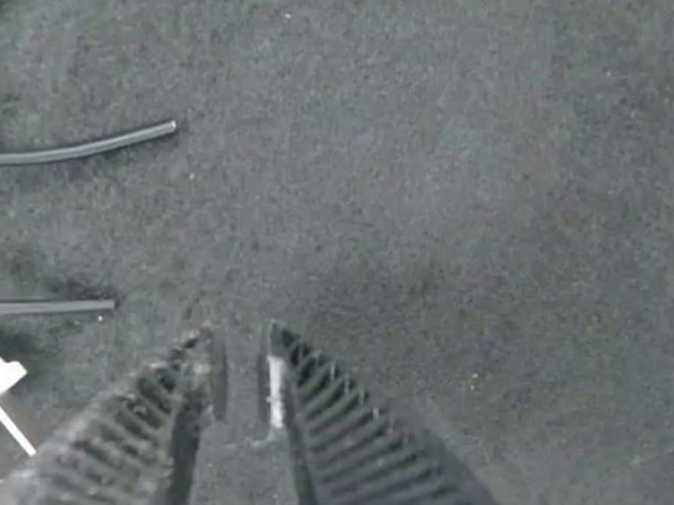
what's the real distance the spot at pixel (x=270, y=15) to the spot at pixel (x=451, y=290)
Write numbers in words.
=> Eight centimetres.
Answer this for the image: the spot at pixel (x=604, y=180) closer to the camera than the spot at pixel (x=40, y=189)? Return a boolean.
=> False
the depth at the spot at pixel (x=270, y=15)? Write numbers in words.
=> Fifteen centimetres.
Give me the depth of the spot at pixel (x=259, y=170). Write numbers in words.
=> Fifteen centimetres.
